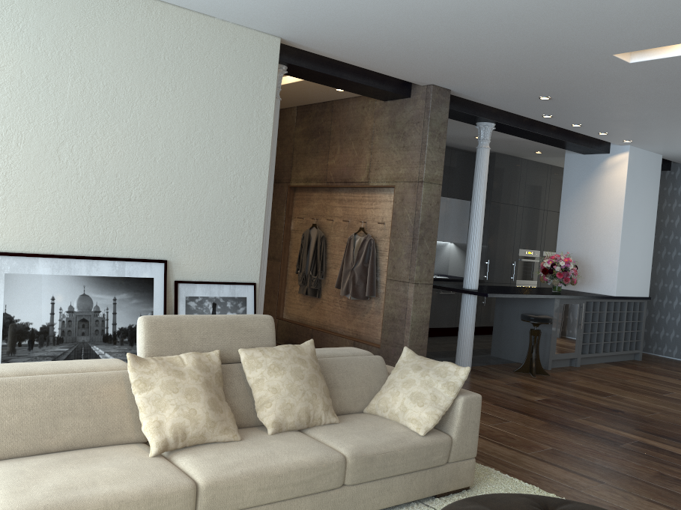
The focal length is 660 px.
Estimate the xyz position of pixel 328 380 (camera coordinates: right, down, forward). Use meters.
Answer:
(-0.07, 0.74, 3.91)

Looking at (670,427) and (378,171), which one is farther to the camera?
(378,171)

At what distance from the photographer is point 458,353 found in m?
7.82

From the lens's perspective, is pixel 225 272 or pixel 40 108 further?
pixel 225 272

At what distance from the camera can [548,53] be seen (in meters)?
5.14

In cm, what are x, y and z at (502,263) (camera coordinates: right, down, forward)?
(269, 14, 1100)

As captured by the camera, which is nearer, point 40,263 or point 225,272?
point 40,263

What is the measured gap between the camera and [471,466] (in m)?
3.87

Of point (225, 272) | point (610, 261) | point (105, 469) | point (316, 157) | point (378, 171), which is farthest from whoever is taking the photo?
point (610, 261)

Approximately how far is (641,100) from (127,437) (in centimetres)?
561

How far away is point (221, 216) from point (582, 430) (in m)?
3.44

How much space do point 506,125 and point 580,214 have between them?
8.00ft

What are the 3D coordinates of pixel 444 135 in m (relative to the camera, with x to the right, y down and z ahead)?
(1.05, -1.21, 6.66)

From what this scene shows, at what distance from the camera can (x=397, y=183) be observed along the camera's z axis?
6.82 meters

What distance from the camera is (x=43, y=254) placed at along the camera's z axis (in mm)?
4396

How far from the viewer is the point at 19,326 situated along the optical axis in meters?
4.27

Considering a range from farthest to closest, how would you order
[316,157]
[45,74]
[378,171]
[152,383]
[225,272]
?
[316,157], [378,171], [225,272], [45,74], [152,383]

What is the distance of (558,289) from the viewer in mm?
8738

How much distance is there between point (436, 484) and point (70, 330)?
8.43 feet

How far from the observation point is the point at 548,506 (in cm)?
290

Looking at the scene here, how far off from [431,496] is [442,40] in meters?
3.29

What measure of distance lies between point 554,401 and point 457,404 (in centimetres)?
310

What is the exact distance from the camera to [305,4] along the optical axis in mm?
4536
